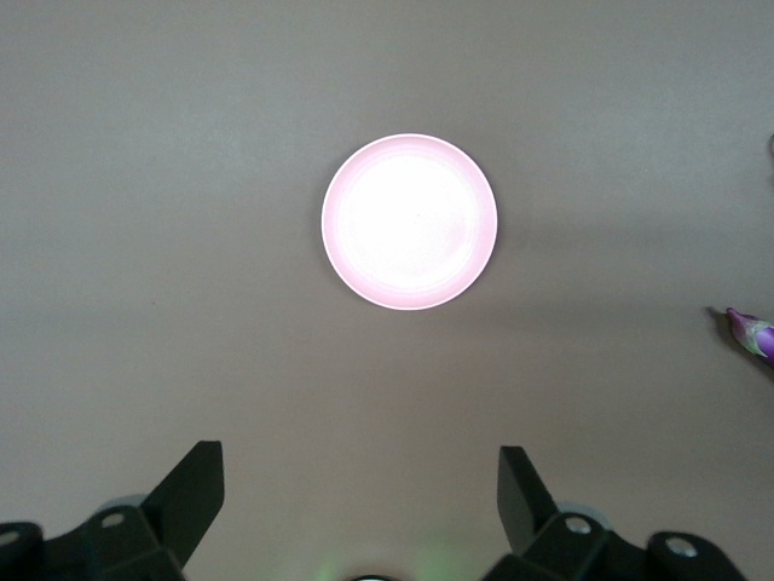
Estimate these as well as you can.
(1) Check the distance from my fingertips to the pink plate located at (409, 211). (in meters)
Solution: around 0.418 meters
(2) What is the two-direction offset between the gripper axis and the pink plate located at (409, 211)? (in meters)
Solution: right: 0.031 meters, then up: 0.127 meters
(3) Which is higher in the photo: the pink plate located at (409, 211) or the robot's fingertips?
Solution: the pink plate located at (409, 211)
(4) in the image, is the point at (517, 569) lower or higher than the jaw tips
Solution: lower
